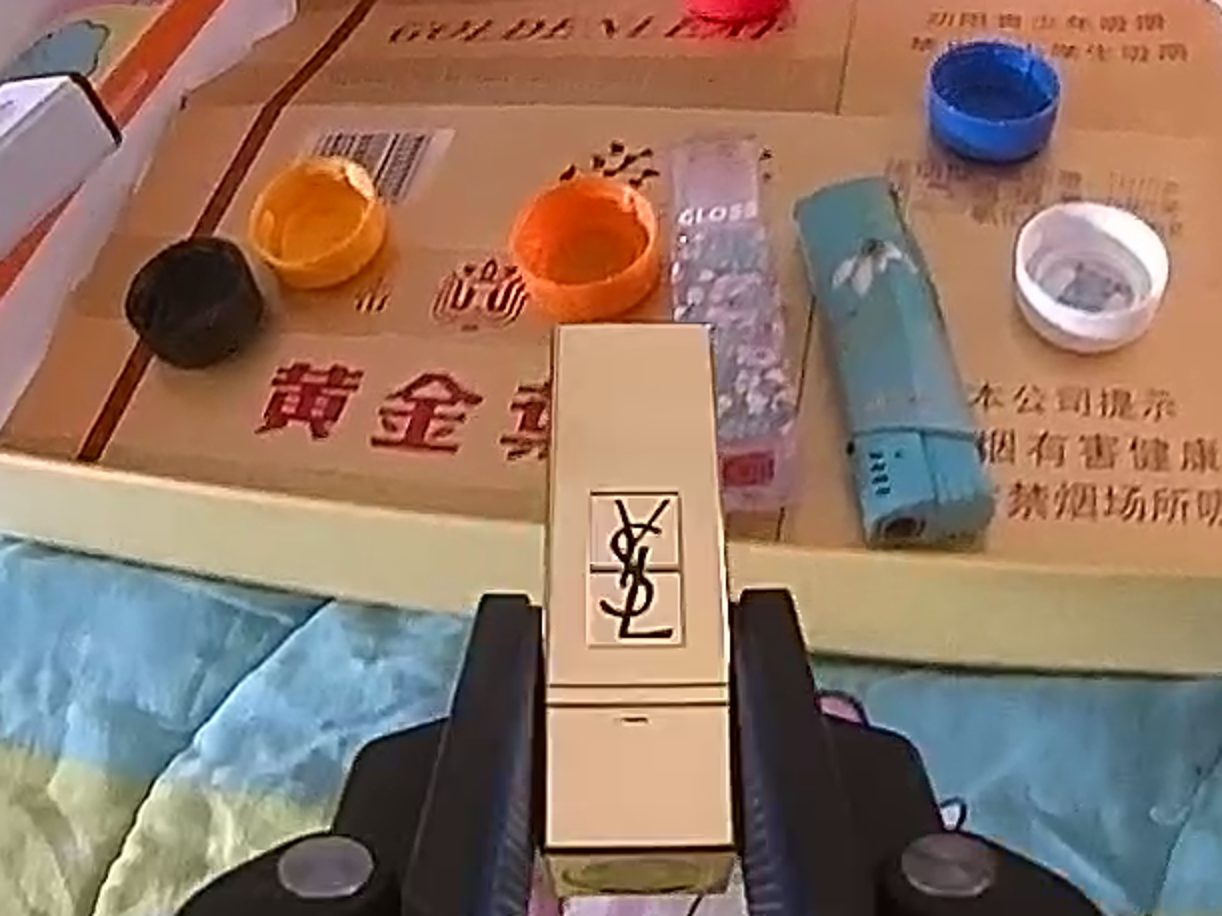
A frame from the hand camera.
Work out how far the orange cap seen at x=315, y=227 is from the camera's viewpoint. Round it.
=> ~0.28 m.
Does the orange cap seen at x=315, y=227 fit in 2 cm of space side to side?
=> No.
